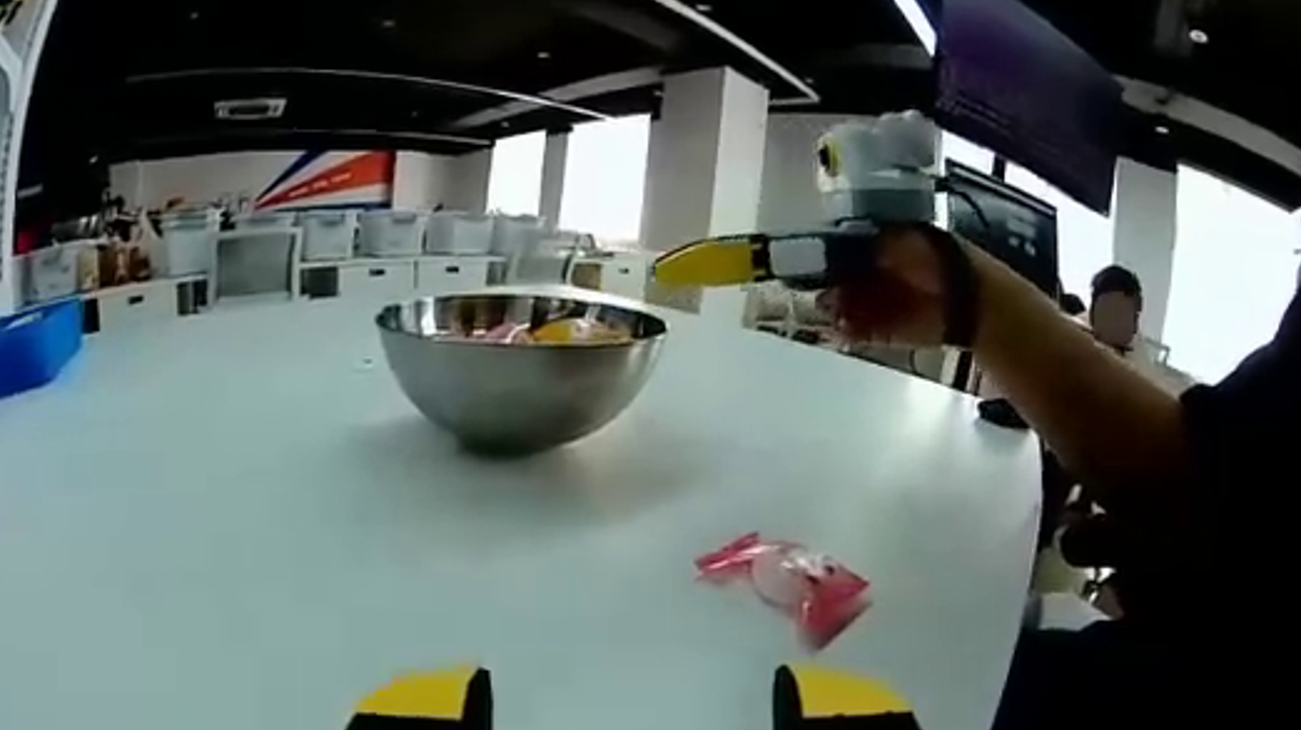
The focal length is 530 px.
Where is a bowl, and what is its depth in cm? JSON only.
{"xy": [512, 399], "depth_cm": 28.1}
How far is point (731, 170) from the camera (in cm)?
417.8
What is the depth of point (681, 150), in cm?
425.2
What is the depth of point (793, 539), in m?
0.283
